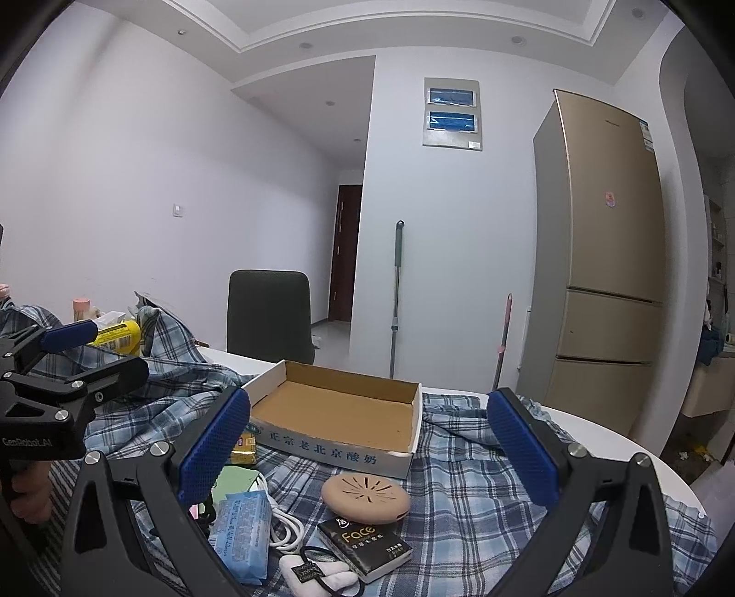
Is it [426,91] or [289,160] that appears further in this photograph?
[289,160]

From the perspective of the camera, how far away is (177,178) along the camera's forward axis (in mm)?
1497

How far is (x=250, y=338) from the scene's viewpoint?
1.17m

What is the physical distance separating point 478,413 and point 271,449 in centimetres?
30.0

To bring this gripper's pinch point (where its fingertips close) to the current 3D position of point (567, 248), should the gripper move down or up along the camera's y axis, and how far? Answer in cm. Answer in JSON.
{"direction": "up", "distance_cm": 24.9}

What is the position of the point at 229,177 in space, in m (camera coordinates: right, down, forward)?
(-1.162, -1.107, 2.024)

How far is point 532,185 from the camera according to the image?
1209mm

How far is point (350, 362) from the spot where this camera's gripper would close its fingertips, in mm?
1500

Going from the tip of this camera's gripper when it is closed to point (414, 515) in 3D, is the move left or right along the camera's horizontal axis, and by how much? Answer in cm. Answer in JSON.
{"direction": "right", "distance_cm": 4.5}

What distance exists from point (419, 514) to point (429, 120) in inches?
66.61

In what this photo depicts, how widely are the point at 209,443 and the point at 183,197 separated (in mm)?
2147

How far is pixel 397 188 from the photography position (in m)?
1.43

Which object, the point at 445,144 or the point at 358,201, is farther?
the point at 358,201

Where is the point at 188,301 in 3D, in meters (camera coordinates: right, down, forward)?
(-1.343, -0.044, 1.835)

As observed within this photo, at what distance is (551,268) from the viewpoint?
1001 millimetres

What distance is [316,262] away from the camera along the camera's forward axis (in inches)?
153.44

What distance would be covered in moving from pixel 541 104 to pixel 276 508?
197.8cm

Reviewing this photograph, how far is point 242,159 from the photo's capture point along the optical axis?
6.918 feet

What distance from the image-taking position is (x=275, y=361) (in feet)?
4.05

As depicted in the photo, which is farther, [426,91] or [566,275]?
[426,91]

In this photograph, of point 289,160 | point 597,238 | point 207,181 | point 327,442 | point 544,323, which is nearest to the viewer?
point 327,442

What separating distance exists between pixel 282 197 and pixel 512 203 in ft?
7.91

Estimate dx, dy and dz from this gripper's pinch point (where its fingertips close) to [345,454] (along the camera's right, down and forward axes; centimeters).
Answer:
(-2.3, 12.2, 14.5)

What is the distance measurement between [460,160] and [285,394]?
1.42m

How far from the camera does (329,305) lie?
4.50 meters

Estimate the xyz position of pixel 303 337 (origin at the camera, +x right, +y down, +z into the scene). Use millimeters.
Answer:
(-288, 141, 1281)

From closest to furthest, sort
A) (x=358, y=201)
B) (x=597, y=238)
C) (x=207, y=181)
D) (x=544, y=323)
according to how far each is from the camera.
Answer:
1. (x=597, y=238)
2. (x=544, y=323)
3. (x=207, y=181)
4. (x=358, y=201)
